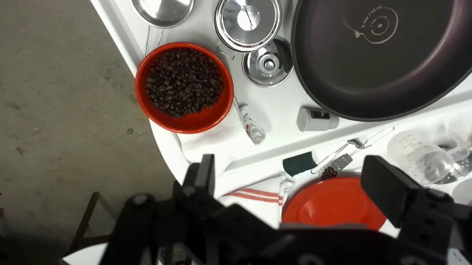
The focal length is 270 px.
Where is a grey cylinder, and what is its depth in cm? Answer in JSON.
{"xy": [317, 119], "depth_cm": 49.8}
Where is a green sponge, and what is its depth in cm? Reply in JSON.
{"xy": [298, 163], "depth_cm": 57.2}
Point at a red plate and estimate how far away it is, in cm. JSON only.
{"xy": [332, 202], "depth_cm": 64.2}
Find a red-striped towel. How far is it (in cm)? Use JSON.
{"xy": [256, 195], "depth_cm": 61.4}
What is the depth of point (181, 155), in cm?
56.7
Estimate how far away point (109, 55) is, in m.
1.179
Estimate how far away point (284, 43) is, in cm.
45.9
